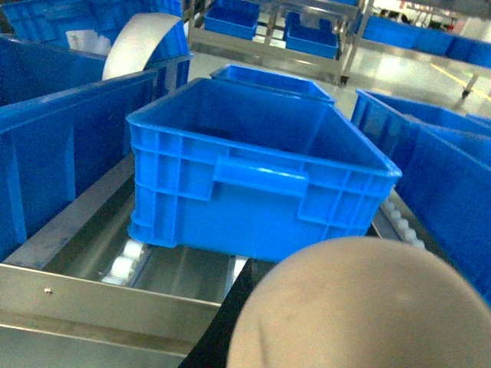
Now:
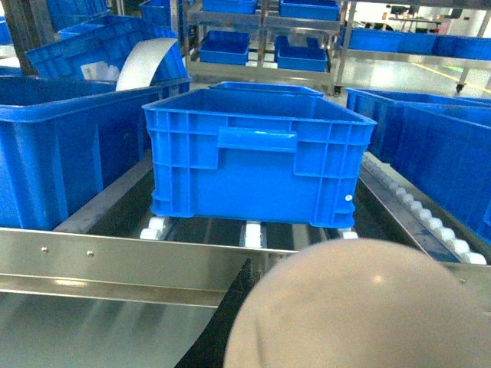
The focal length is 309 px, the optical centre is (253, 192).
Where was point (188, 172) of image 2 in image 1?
[175, 199]
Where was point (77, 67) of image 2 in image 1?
[61, 32]
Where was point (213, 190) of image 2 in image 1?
[202, 221]
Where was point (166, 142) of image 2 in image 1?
[152, 163]
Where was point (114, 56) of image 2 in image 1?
[106, 26]
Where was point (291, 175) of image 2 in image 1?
[294, 218]
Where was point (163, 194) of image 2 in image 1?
[143, 217]
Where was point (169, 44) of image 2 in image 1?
[171, 23]
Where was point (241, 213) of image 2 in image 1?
[231, 249]
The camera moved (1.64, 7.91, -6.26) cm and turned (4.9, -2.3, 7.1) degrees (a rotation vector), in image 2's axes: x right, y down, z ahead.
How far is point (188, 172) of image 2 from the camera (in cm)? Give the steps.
Same point in image 1: (175, 199)
Lens distortion: small
With the camera's turn undone = (175, 199) rotated by (-4.9, 2.3, -7.1) degrees = (191, 234)
Shift in y = 234 - 172 = 62 px
Pixels from centre = 234 - 192 = 42 px
Depth = (focal length * move down - pixels from centre * move ahead) / shift = (309 * 7.91 - 42 * (-6.26)) / 62 = (2444.19 - (-262.92)) / 62 = 2707.11 / 62 = 43.7 cm
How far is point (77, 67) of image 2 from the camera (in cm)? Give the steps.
Same point in image 1: (61, 32)
Lens distortion: small
With the camera's turn undone = (61, 32) rotated by (-4.9, 2.3, -7.1) degrees = (69, 90)
Shift in y = 90 - 67 = 23 px
Pixels from centre = 90 - 192 = -102 px
Depth = (focal length * move down - pixels from centre * move ahead) / shift = (309 * 7.91 - (-102) * (-6.26)) / 23 = (2444.19 - 638.52) / 23 = 1805.67 / 23 = 78.5 cm
